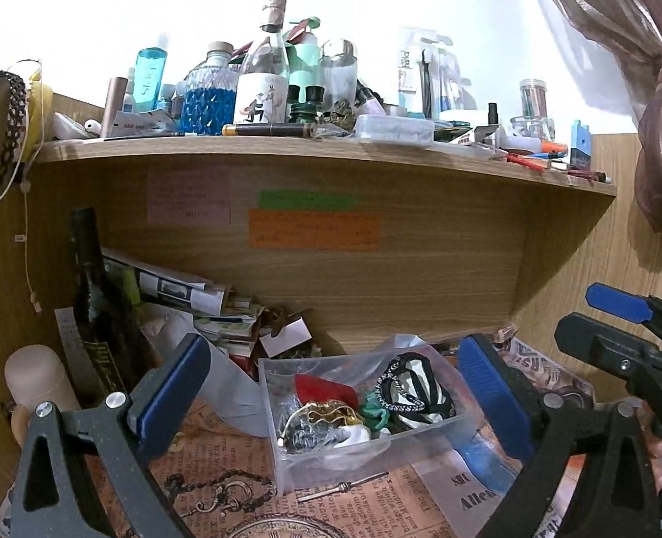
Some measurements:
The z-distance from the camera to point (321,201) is 45.0 centimetres.
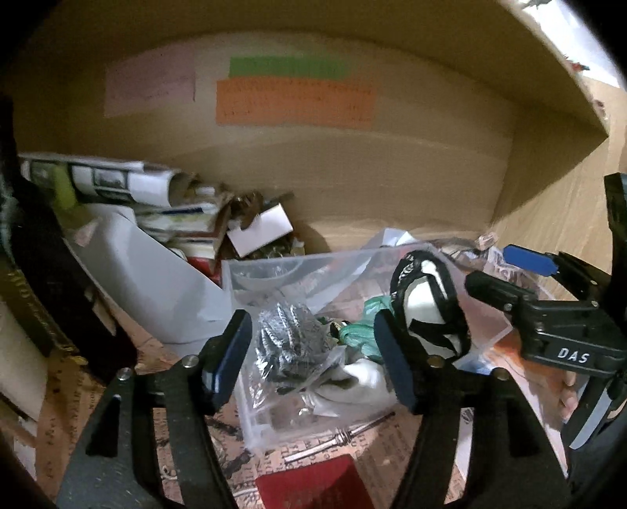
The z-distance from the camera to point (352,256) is 25.7 centimetres.
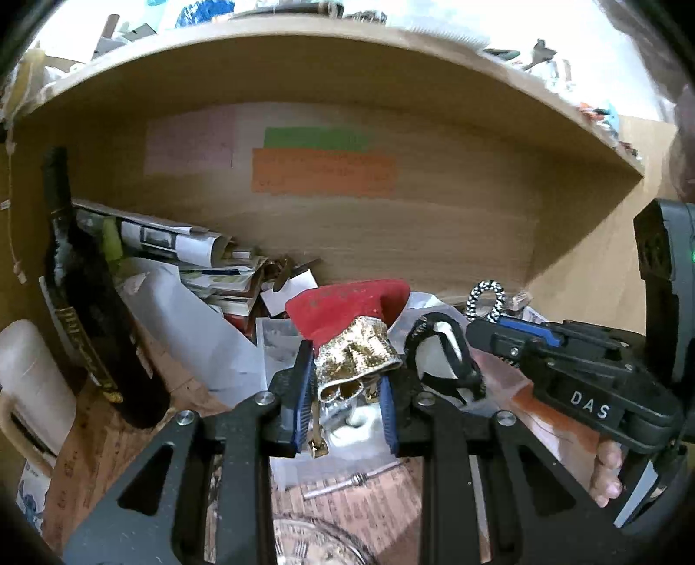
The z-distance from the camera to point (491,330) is 14.2 centimetres.
